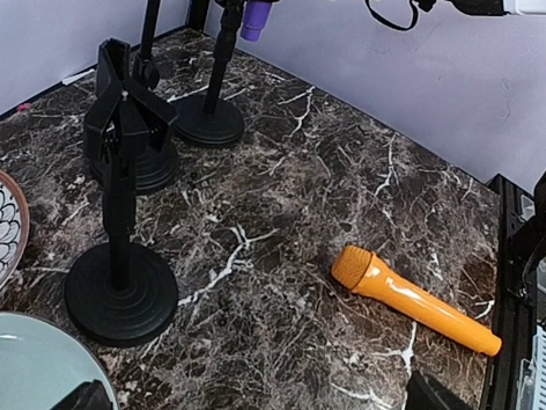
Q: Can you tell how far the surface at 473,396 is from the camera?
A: 377 millimeters
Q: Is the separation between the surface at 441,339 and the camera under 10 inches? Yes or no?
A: No
